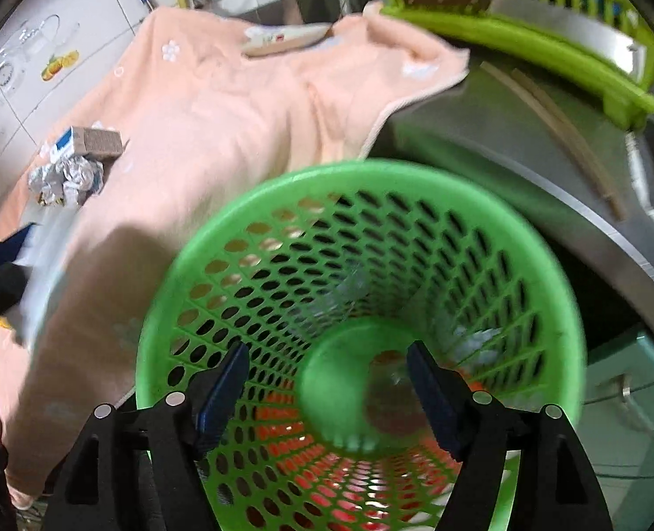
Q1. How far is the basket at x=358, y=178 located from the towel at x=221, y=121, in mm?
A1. approx. 141 mm

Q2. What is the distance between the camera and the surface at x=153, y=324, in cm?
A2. approx. 15.9 cm

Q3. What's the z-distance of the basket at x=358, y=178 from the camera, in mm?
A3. approx. 195 mm

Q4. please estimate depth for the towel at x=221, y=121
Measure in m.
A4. approx. 0.214 m

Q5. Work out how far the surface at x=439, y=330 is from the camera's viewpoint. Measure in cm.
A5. approx. 26.3 cm

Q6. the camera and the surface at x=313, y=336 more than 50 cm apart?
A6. no

